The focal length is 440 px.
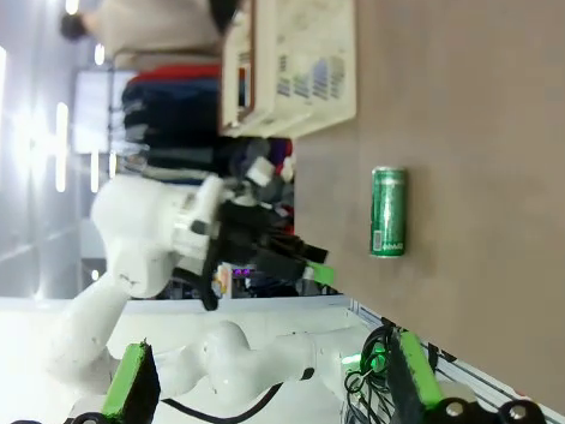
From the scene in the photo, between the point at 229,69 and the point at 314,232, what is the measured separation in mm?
441

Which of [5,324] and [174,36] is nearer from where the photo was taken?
[5,324]

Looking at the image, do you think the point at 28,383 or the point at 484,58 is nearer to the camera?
the point at 484,58

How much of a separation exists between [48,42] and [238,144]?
8.066 feet

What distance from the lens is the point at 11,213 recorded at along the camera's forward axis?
252.9cm

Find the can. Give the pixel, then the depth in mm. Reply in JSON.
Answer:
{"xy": [389, 213], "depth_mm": 613}

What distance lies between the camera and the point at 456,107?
51.4 centimetres

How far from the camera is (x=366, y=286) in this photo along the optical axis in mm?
755

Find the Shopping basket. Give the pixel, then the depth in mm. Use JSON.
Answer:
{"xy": [293, 58], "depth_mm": 732}

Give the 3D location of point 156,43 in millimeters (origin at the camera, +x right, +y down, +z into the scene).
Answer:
(-615, -830, 1984)

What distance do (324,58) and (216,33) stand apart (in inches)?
59.26

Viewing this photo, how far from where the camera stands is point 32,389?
1429 mm

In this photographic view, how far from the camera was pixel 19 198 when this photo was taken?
266.4cm

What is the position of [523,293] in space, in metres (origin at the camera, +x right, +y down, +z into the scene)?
(0.251, 0.084, 0.402)

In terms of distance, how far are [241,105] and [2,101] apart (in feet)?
7.531

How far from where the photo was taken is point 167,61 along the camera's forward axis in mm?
2003

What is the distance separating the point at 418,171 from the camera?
603mm

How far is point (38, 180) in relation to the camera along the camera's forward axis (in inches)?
119.07

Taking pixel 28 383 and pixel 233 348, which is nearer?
pixel 233 348
